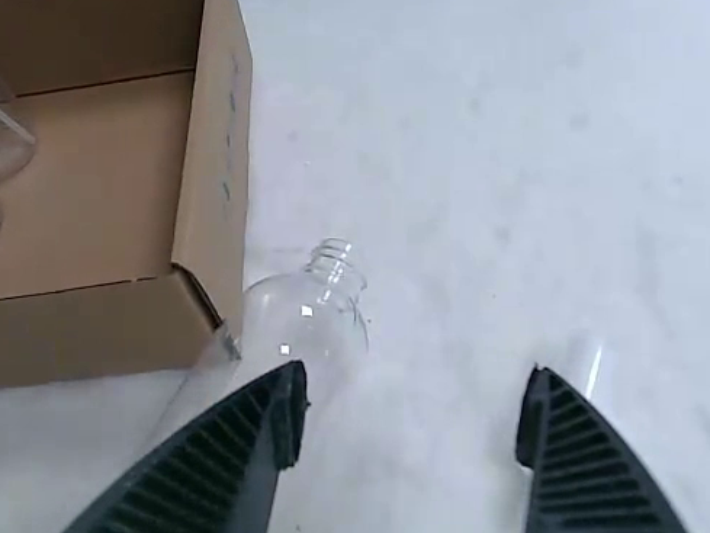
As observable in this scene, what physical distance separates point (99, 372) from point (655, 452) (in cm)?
17.2

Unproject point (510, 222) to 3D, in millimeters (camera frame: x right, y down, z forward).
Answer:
(55, -15, 233)

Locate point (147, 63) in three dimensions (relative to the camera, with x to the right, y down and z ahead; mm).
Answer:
(-88, -86, 283)

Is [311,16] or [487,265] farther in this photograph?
[311,16]

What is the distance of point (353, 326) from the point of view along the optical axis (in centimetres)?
21.7

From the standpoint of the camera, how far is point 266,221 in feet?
0.814

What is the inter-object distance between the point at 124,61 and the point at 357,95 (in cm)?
10.0

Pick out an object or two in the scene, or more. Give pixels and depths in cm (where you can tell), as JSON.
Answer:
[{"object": "uncapped clear bottle", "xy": [305, 315]}, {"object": "box", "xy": [212, 119], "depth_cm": 21.7}]

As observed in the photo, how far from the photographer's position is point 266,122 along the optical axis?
0.280m

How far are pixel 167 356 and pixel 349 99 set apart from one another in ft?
0.443

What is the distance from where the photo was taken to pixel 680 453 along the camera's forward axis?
0.181 metres

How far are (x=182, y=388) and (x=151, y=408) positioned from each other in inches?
0.45

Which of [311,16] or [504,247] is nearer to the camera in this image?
[504,247]

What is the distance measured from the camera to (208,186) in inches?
7.94

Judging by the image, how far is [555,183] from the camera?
0.239 meters

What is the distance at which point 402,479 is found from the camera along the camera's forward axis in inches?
7.36

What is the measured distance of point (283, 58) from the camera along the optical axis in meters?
0.301
